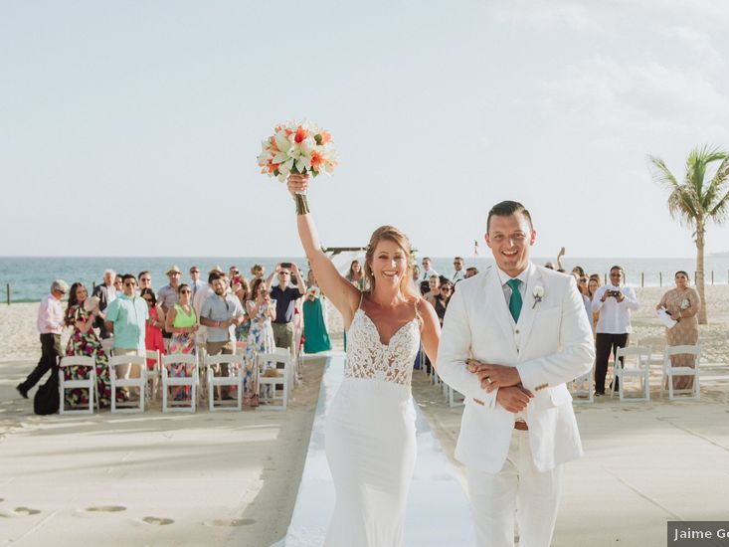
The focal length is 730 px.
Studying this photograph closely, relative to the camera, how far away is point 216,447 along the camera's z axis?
8.01 metres

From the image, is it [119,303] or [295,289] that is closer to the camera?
[119,303]

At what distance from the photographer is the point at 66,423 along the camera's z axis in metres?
9.55

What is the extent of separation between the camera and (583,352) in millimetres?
2984

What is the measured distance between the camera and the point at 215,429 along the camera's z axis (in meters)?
8.96

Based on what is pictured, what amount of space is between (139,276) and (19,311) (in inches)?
895

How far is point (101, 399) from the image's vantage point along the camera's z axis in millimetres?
10546

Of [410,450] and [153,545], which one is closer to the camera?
[410,450]

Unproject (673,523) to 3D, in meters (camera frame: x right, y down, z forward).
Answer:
(2.19, 1.77, 5.03)

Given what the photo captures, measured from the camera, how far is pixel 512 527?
303cm

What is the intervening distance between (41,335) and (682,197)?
18.5m

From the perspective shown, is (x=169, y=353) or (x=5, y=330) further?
(x=5, y=330)

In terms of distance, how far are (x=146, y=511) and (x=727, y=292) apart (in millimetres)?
43902

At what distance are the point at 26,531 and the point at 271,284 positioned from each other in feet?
23.4

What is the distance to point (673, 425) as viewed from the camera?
8698 millimetres

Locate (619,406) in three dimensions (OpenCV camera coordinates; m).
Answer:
(3.59, 1.87, 10.05)

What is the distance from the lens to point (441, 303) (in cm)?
1235

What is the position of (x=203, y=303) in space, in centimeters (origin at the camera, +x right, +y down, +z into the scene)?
(-239, 45, 1093)

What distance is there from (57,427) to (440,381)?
587cm

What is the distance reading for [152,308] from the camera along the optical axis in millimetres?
12597

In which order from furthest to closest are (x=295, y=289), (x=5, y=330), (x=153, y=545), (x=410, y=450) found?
(x=5, y=330) → (x=295, y=289) → (x=153, y=545) → (x=410, y=450)

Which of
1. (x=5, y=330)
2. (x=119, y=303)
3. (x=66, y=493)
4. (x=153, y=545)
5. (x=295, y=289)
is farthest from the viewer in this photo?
(x=5, y=330)

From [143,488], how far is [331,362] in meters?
7.07
